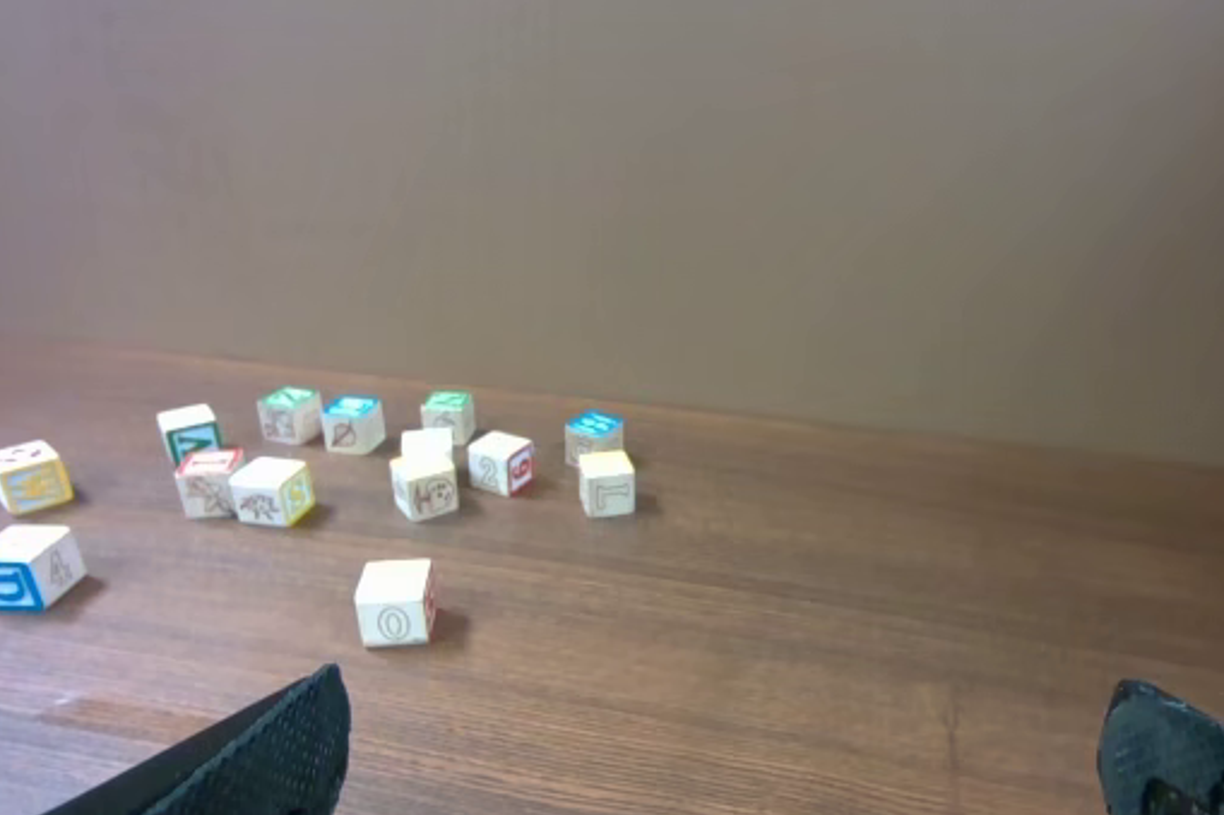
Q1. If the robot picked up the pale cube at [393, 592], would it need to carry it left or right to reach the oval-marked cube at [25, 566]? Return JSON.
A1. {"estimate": "left"}

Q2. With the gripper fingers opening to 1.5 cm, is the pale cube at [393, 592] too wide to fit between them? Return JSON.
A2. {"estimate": true}

